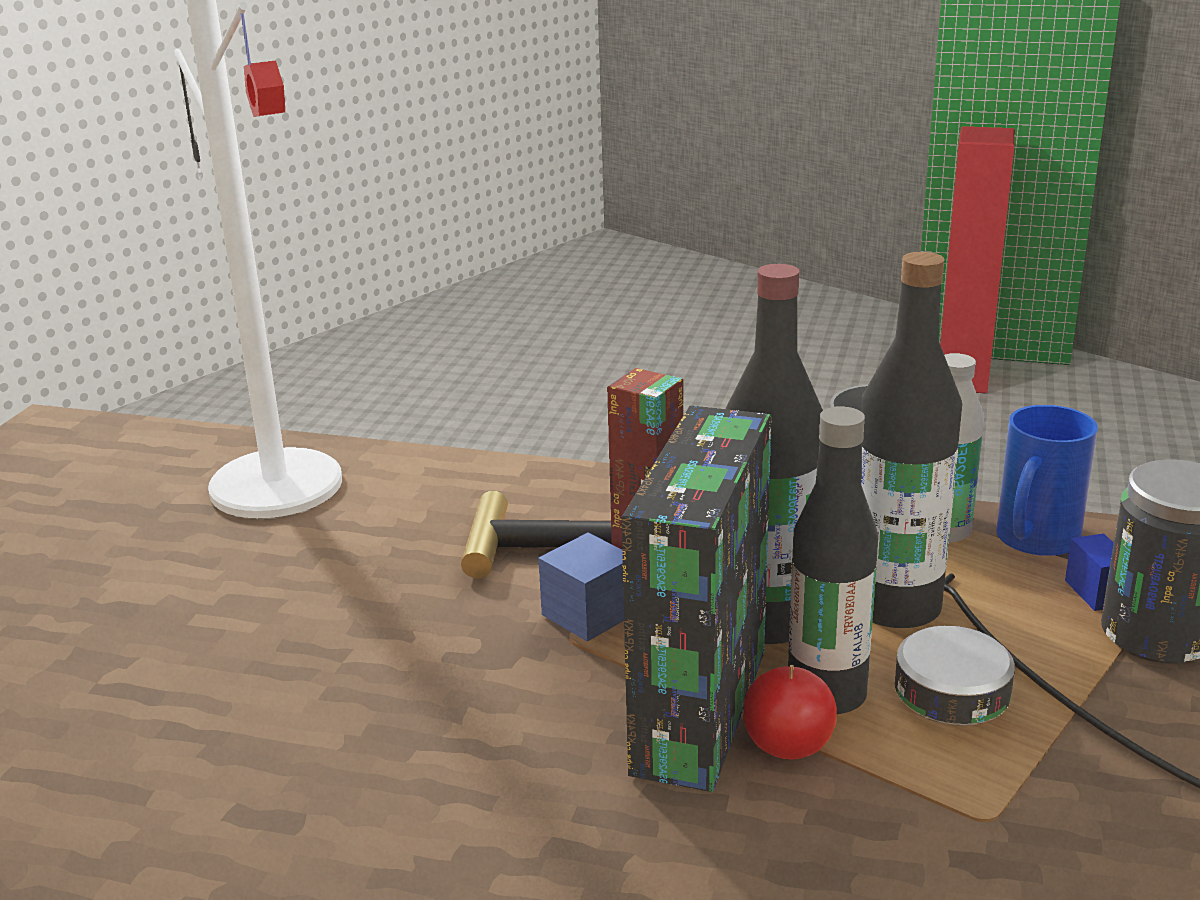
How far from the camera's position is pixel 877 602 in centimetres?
111.3

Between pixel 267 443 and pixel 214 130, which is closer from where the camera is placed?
pixel 214 130

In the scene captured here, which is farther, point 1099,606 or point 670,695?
point 1099,606

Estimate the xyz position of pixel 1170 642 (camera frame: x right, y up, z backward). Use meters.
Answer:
(0.434, -0.146, -1.048)

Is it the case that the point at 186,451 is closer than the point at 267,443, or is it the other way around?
the point at 267,443

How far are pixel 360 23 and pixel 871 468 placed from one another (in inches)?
127.95

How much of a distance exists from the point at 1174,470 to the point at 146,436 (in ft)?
3.345

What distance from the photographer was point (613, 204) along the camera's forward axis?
4905 millimetres

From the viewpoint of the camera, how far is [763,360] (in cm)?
101.7

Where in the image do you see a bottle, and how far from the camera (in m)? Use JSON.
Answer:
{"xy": [835, 566], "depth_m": 0.962}

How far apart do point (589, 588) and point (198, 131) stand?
293.4cm

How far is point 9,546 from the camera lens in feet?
4.199

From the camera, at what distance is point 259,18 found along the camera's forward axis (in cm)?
369.4

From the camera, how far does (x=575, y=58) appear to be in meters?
4.620

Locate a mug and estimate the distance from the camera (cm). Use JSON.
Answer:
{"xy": [1045, 478], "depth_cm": 117.5}

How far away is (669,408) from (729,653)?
22.1 centimetres

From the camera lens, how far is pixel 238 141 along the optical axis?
147.88 inches

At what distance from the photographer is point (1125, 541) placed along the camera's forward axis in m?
1.045

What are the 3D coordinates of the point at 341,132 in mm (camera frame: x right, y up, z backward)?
(-750, 922, -4001)
